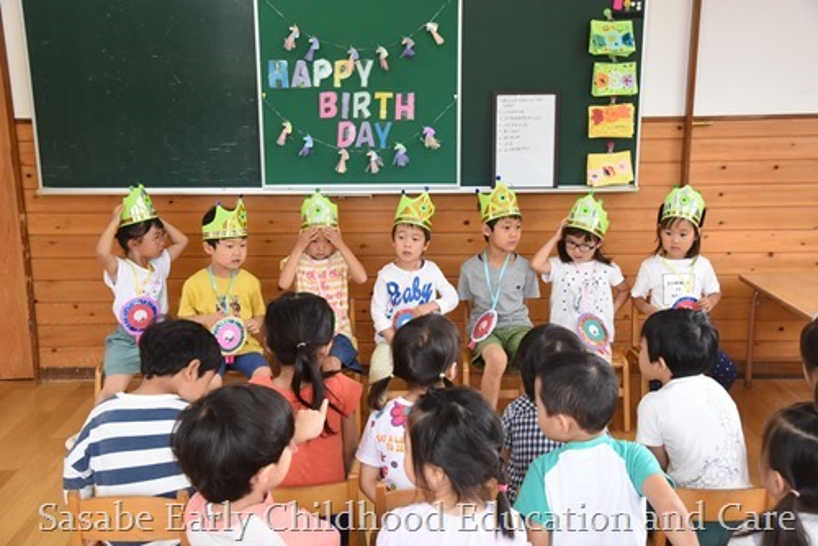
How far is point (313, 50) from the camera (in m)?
3.662
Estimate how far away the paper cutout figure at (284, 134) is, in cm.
376.6
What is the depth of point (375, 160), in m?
3.807
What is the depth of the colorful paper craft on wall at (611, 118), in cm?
375.2
